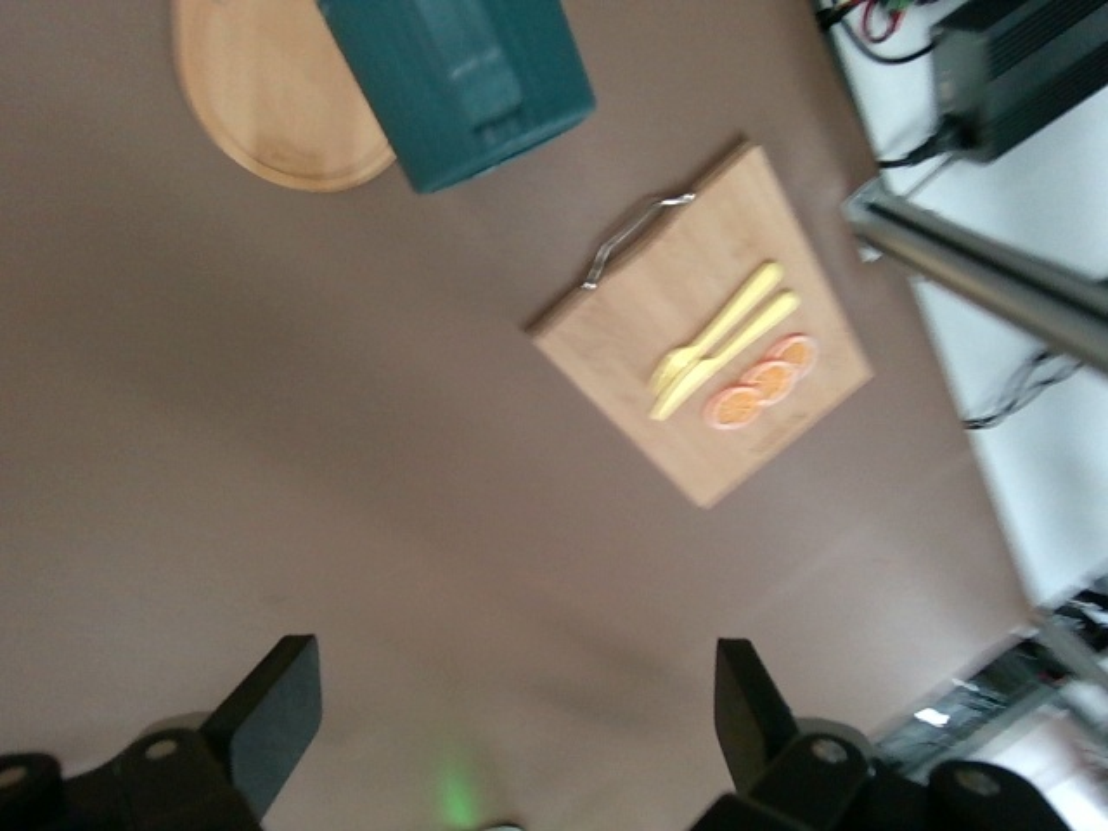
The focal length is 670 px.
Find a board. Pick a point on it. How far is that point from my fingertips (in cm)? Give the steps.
Where the fingertips would meet: at (517, 676), depth ≈ 16.4 cm
Board: at (606, 336), depth ≈ 58.7 cm
Ahead = object depth - fingertip depth = 58.7 - 16.4 = 42.3 cm
Right of the fingertips ≈ 5.2 cm
Down from the fingertips ≈ -13.8 cm
Straight-line distance = sqrt(ahead^2 + right^2 + down^2) = sqrt(42.3^2 + 5.2^2 + (-13.8)^2) = 44.8 cm
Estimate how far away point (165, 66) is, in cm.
38.8
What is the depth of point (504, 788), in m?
1.018
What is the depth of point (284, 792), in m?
0.834
